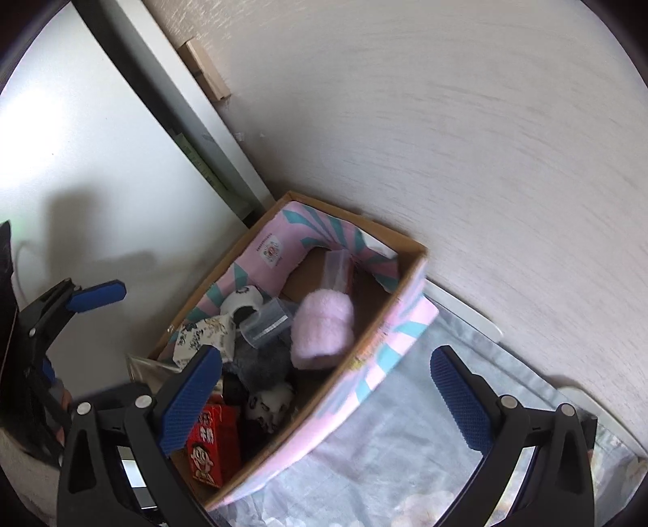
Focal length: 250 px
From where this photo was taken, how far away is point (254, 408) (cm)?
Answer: About 21.7 cm.
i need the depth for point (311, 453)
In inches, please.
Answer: About 9.0 in.
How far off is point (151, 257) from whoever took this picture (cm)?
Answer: About 24.7 cm.
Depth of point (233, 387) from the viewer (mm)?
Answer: About 221 mm.
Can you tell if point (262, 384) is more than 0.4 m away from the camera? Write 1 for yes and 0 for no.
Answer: 0
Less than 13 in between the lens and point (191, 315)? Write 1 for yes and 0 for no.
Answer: 1
